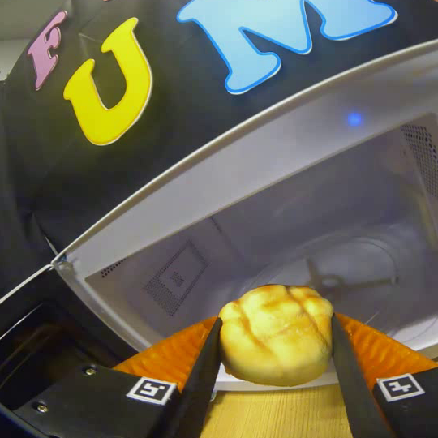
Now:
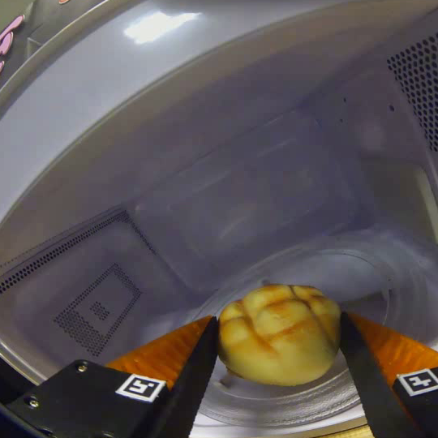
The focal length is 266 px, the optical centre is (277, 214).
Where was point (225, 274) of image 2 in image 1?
[277, 250]
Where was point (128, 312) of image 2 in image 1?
[200, 277]
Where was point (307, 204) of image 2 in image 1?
[347, 201]
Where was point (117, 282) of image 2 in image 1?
[193, 254]
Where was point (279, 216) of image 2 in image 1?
[324, 208]
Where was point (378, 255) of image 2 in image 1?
[394, 249]
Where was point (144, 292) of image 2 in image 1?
[213, 262]
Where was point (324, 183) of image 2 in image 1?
[362, 185]
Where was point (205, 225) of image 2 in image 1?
[265, 212]
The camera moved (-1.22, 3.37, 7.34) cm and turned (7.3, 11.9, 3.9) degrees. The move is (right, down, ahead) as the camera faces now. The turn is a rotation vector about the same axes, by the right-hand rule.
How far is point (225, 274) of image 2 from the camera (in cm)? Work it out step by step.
In image 1: (277, 250)
Lens distortion: too large to triangulate
Estimated depth ≈ 30.8 cm
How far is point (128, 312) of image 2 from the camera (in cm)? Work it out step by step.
In image 1: (200, 277)
Lens distortion: too large to triangulate
Estimated depth ≈ 21.0 cm
